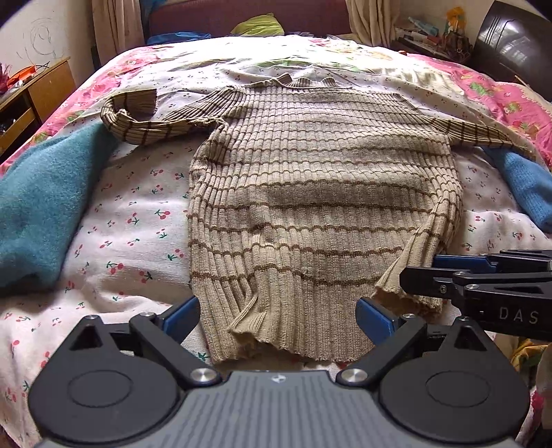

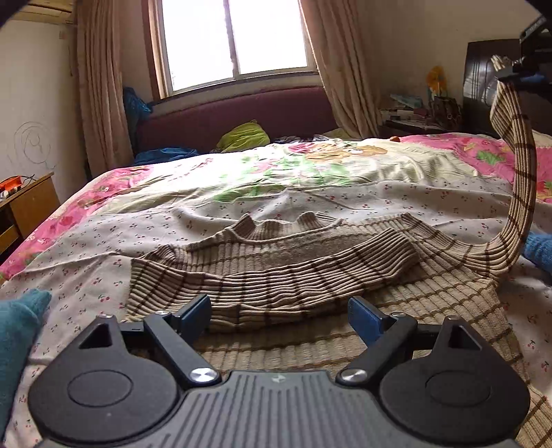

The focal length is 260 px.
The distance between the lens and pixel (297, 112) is 1880 millimetres.
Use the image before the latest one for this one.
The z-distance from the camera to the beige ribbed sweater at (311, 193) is 256 millimetres.
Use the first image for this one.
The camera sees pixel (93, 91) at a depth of 614 millimetres.
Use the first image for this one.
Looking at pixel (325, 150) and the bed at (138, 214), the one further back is pixel (325, 150).
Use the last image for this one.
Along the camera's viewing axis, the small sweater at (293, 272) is 280 millimetres out.
